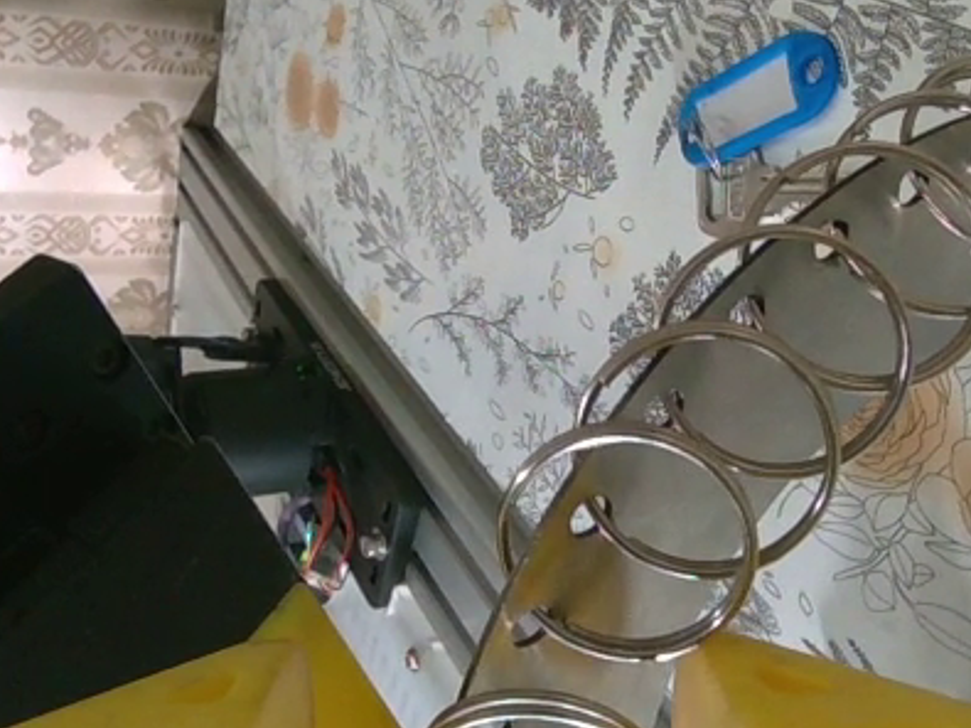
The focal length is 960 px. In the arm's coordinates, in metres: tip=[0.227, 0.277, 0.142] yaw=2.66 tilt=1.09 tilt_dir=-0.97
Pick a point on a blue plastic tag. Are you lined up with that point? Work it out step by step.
Blue plastic tag: at (728, 119)
Where the gripper would land if lowered vertically: (542, 668)
Gap right in the picture ≈ -0.092 m (measured in the arm's xy plane; from this camera angle, the point appears right of the landing spot)
Gap up in the picture ≈ 0.081 m
Picture right, in the arm's axes = (cos(yaw), sin(yaw)) = (cos(2.66), sin(2.66)) = (-0.886, 0.463)
Picture up, in the arm's axes = (-sin(yaw), cos(yaw)) = (-0.463, -0.886)
Move = gap right × picture right + gap up × picture up = -0.092 × (-0.886, 0.463) + 0.081 × (-0.463, -0.886) = (0.044, -0.114) m
New position = tip + move = (0.227, 0.277) + (0.044, -0.114) = (0.271, 0.163) m
Distance to move = √(0.044² + (-0.114)²) = 0.122 m
Lined up (within 0.02 m)? 0.122 ≥ 0.02, so no
